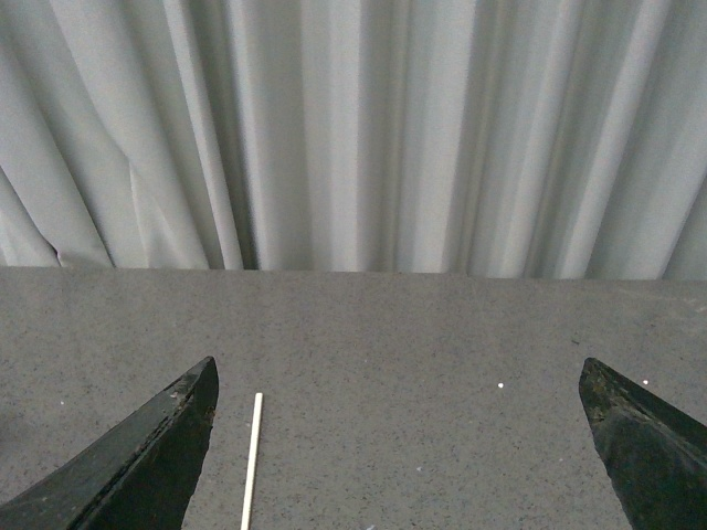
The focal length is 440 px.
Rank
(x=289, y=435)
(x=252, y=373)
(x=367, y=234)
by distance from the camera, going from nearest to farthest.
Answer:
(x=289, y=435)
(x=252, y=373)
(x=367, y=234)

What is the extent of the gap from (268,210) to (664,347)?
0.559 m

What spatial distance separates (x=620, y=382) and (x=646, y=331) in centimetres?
58.8

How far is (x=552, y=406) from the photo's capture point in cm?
46.1

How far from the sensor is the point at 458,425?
0.437 metres

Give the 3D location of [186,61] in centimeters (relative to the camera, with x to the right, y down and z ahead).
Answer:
(-20.4, -25.5, 53.1)

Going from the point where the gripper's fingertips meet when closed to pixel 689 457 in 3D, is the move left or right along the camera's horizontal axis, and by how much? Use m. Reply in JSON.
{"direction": "right", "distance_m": 0.047}

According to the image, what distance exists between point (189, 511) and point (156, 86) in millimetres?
500

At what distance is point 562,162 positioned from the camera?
647mm

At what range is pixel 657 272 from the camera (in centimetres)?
70.7

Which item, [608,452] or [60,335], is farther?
[60,335]

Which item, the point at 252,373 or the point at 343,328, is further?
the point at 343,328

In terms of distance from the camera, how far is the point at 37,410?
45.0 cm

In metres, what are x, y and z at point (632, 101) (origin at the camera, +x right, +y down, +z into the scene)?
(0.357, -0.217, 0.558)

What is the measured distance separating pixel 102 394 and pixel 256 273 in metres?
0.282

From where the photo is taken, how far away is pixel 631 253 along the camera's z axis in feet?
2.360

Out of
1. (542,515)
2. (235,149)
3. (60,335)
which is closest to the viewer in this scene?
(542,515)

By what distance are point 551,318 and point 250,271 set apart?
0.449 metres

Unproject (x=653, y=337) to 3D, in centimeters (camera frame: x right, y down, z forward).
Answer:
(38.5, 8.6, 56.1)

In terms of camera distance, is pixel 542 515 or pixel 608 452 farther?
pixel 542 515

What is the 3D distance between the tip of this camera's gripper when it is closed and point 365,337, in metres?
0.461

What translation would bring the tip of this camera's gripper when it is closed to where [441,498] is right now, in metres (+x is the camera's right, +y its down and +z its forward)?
(0.066, 0.171, 0.271)

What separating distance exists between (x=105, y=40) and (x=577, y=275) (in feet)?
2.419

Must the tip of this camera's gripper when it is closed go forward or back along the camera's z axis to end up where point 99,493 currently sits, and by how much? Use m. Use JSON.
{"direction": "back", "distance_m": 0.041}

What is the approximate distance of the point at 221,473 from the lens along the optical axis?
1.280ft

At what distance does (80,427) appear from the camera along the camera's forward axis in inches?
17.03

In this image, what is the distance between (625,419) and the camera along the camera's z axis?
81mm
